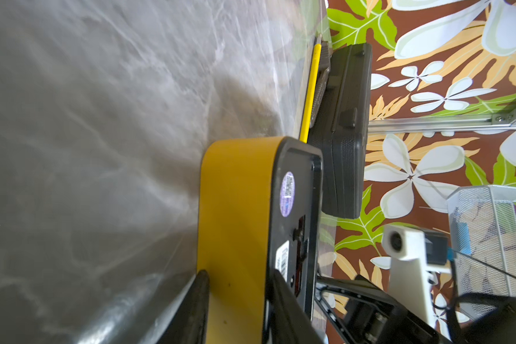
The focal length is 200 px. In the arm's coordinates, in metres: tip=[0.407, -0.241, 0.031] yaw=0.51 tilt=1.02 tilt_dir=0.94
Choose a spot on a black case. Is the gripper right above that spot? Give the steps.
Black case: pixel (338, 134)
Where the gripper would land: (203, 267)
Offset right in the picture: about 0.196 m
Offset up in the picture: about 0.077 m
Picture right, in the arm's axes = (cos(yaw), sin(yaw)) = (cos(0.51), sin(0.51)) = (0.873, 0.488)
Picture up, in the arm's axes = (-sin(yaw), cos(yaw)) = (-0.488, 0.873)
Move = offset right * picture right + offset up * picture up = 0.196 * (0.873, 0.488) + 0.077 * (-0.488, 0.873) = (0.134, 0.163) m
New position = tip + move = (0.407, -0.241) + (0.134, 0.163) = (0.541, -0.078) m
Length of the move = sqrt(0.134^2 + 0.163^2) = 0.211 m
Lined up (within 0.02 m)? 0.211 >= 0.02, so no
